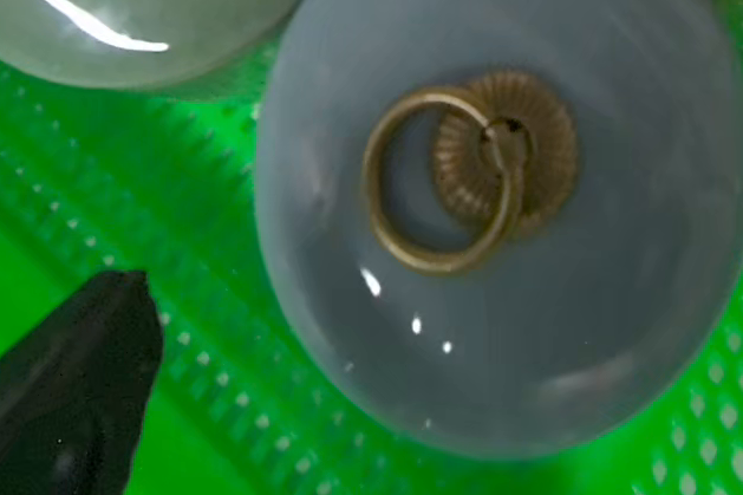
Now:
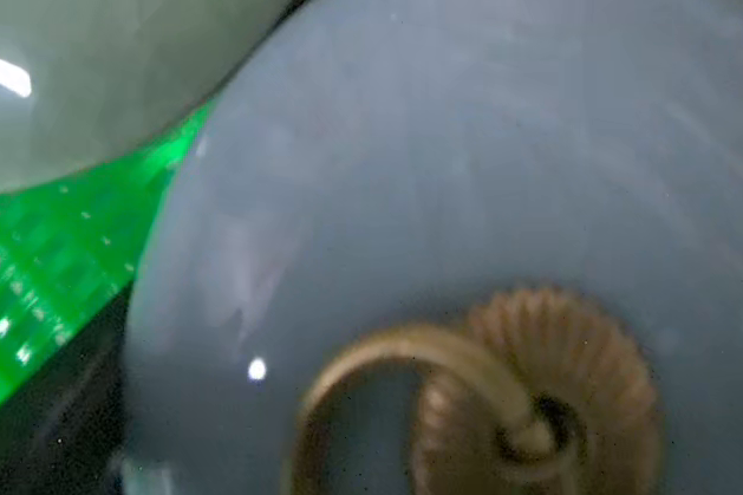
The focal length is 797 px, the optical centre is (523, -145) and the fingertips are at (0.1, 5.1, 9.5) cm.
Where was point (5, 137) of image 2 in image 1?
[179, 35]
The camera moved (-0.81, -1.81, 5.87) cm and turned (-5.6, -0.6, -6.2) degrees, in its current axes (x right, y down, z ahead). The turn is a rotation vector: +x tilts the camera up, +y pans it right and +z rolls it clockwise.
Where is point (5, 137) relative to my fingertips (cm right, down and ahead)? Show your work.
Match in image 1: (179, 35)
Lens distortion: small
Without the rotation = (179, 35) rotated by (5.6, 0.6, 6.2) degrees = (181, -83)
Shift in y = -83 - 137 = -220 px
Pixels from centre = -83 - (-145) = 62 px
Depth = (focal length × move down - pixels from centre × move ahead) / shift = (797 × (-1.81) - 62 × 5.87) / (-220) = (-1442.57 - 363.94) / (-220) = -1806.51 / (-220) = 8.2 cm
Right of the camera ≈ -5.3 cm
Down from the camera ≈ 2.7 cm
From the fingertips = (right, down, depth) - fingertips = (-5.3, 2.7, 8.2) - (0.1, 5.1, 9.5) = (-5.4, -2.4, -1.3) cm
Between the fingers? no
